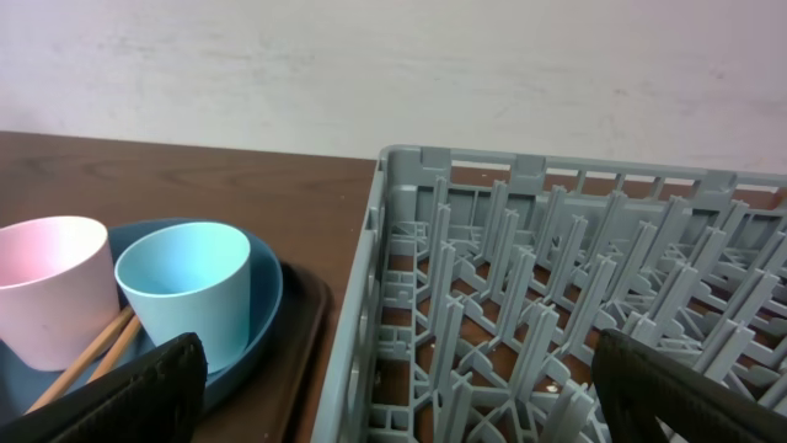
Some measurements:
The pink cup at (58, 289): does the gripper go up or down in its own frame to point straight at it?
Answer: down
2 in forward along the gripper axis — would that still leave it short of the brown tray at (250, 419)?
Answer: Yes.
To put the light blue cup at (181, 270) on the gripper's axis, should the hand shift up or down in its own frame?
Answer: down
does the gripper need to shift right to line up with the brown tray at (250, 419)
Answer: No.
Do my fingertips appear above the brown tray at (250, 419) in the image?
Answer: Yes.
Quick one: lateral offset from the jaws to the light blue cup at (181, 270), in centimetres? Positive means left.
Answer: 14.7
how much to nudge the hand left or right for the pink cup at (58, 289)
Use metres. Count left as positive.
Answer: 0.191
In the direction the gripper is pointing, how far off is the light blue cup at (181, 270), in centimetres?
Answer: 16.6
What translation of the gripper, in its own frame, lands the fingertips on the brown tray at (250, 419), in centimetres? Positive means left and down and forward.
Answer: 8.7, 14.3, 10.0
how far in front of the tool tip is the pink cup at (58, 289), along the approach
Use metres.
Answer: 0.117
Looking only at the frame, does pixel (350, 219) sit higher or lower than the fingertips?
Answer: Higher.
